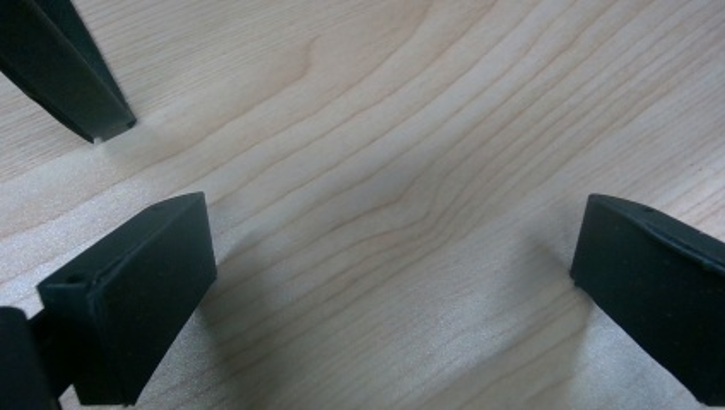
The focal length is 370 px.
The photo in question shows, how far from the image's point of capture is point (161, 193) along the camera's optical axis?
0.132 meters

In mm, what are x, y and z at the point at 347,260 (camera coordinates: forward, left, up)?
(124, 5, -18)

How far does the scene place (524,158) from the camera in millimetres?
141

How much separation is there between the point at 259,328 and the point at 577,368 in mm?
98

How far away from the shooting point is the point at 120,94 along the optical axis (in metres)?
0.147

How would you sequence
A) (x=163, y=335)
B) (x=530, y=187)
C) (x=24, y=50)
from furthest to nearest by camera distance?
(x=530, y=187) > (x=24, y=50) > (x=163, y=335)

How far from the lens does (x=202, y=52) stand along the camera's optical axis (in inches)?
6.23

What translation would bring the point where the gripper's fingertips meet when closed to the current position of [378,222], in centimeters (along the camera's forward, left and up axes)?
(1.6, 0.4, 0.1)

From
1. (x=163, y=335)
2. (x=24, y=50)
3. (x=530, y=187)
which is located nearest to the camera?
(x=163, y=335)

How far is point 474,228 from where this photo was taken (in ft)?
0.424

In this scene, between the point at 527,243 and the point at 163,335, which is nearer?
the point at 163,335

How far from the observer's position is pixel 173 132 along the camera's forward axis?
0.466ft

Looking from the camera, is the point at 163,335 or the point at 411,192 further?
the point at 411,192

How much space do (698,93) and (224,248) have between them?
20.0cm

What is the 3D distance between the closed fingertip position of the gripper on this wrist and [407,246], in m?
0.015

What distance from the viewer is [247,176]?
13.5cm

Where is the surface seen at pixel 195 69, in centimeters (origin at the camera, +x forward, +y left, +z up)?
(15.5, 7.0, 5.7)

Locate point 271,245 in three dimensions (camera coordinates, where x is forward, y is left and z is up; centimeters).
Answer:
(12.5, 3.1, -1.3)

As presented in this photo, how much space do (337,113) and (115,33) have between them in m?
0.107

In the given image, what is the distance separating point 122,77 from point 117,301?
129 millimetres

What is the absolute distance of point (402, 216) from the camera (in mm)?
130

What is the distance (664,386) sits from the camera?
106mm

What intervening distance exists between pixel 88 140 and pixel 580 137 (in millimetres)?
186

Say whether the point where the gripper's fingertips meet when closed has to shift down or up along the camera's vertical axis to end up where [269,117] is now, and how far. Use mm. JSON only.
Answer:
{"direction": "up", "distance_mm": 42}

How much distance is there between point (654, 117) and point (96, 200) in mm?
216

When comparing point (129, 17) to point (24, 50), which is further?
point (129, 17)

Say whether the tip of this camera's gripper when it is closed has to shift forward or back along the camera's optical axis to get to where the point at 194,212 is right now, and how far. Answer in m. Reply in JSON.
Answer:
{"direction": "back", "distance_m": 0.027}
